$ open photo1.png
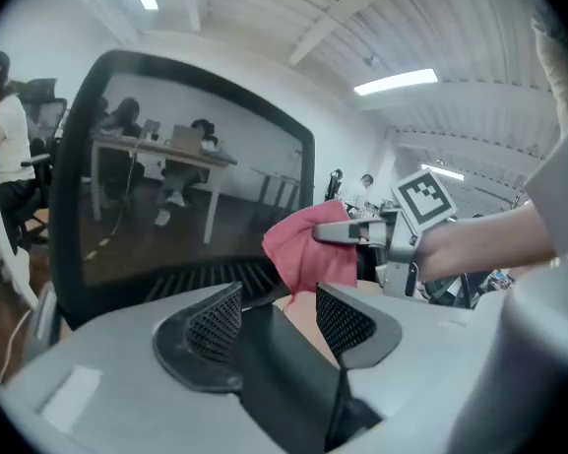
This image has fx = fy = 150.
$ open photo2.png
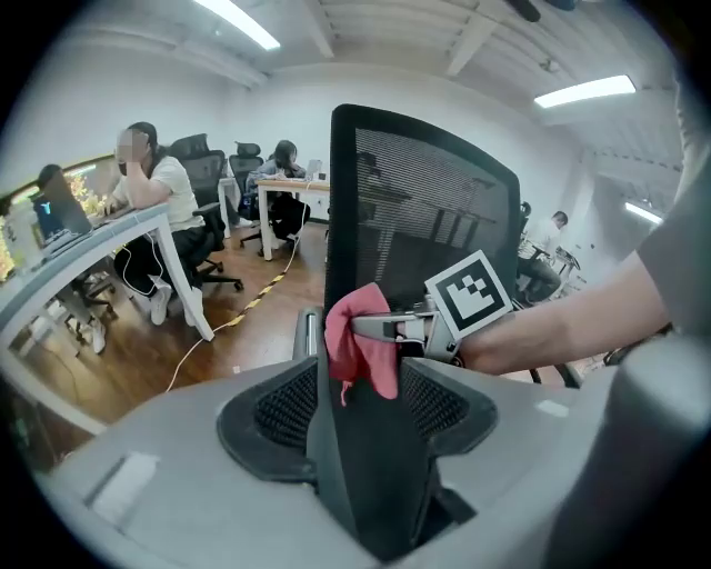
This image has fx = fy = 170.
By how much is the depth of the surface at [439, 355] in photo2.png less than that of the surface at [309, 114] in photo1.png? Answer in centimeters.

211.4cm

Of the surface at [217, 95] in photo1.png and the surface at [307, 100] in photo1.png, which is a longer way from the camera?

The surface at [307, 100] in photo1.png

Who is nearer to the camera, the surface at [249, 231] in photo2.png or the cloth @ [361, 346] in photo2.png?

The cloth @ [361, 346] in photo2.png

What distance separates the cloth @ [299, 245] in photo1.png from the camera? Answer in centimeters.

22.0cm

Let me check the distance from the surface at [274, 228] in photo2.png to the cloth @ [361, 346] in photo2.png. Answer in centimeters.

180.2cm

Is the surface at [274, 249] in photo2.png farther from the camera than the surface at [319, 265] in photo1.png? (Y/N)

Y

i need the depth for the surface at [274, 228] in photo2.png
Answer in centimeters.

165.3cm

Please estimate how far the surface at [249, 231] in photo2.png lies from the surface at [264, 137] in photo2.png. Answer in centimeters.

164.0cm

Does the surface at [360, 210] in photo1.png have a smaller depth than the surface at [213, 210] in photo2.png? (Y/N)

N

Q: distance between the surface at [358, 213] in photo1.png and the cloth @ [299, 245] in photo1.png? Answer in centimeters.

222.9cm

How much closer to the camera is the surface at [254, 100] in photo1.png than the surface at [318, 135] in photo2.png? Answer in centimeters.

174.7cm

